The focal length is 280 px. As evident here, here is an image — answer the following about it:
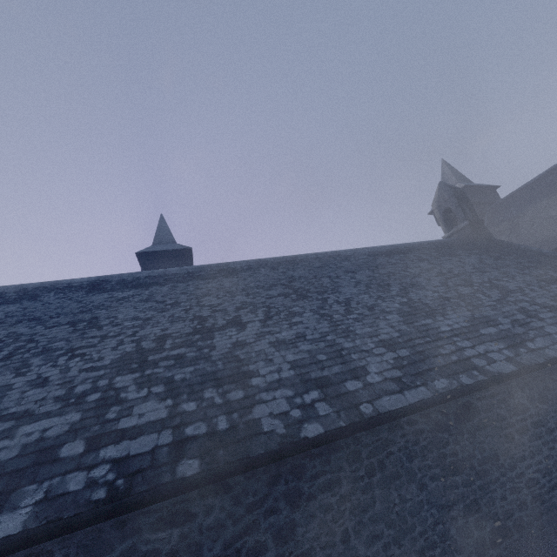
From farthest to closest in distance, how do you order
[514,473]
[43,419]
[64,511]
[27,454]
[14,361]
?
[14,361], [514,473], [43,419], [27,454], [64,511]

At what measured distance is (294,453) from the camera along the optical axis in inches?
177

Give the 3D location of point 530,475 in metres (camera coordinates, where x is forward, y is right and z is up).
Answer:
(5.59, 5.06, -3.96)

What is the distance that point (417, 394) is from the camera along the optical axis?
5527 millimetres

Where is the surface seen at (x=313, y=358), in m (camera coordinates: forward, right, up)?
(6.53, 0.83, -1.87)

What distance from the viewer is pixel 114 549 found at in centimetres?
370

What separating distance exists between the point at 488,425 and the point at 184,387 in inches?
248

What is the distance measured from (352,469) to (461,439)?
246cm

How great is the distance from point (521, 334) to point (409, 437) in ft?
16.2

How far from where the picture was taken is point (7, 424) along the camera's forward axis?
488cm

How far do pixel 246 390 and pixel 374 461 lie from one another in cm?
263

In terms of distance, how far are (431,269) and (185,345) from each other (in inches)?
408

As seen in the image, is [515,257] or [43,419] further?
[515,257]

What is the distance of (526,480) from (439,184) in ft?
57.1

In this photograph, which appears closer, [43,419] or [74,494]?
[74,494]

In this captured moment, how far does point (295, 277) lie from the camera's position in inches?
447

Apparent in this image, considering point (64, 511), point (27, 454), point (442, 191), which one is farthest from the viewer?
point (442, 191)

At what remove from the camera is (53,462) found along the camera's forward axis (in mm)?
4234

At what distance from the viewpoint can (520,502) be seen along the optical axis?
534 cm

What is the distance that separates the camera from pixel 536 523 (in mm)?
5266

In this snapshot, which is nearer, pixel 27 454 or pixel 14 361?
pixel 27 454

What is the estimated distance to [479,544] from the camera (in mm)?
4875

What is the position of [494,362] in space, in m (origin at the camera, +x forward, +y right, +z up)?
(6.46, 5.02, -1.95)
